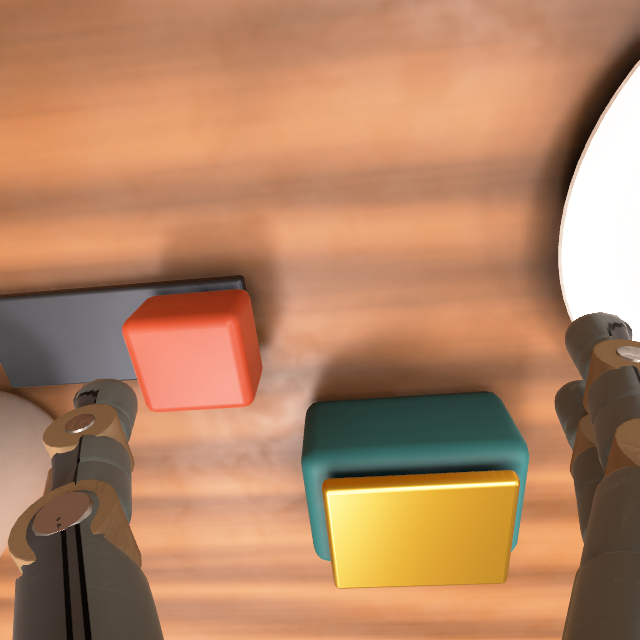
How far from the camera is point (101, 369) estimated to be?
0.22m

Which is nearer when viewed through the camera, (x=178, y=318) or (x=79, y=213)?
(x=178, y=318)

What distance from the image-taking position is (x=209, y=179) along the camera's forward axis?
18.4cm

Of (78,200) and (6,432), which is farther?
(6,432)

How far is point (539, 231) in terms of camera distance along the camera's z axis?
190 millimetres

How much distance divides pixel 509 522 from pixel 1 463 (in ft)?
0.75

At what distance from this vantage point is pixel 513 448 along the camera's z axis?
185 mm

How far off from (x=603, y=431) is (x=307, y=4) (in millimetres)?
164

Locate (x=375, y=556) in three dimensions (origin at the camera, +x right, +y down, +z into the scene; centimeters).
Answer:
(2.5, 10.5, 19.4)

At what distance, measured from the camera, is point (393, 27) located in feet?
0.52

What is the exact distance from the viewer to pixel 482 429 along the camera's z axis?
7.65 inches

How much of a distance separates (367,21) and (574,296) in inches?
5.27

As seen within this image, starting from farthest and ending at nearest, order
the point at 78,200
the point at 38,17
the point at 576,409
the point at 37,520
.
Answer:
the point at 78,200 → the point at 38,17 → the point at 576,409 → the point at 37,520

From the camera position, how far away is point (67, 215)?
19.3 cm

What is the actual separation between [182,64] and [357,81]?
0.219 feet

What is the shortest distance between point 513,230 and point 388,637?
0.30m

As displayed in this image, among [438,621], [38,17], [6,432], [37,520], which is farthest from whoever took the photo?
[438,621]

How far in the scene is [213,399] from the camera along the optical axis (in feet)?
0.60

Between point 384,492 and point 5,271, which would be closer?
point 384,492

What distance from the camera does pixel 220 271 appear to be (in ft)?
0.66

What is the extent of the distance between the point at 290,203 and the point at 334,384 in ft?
0.31

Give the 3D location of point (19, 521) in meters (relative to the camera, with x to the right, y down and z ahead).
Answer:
(-0.051, 0.034, 0.074)

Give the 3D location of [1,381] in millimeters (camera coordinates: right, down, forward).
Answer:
(-169, 33, 233)
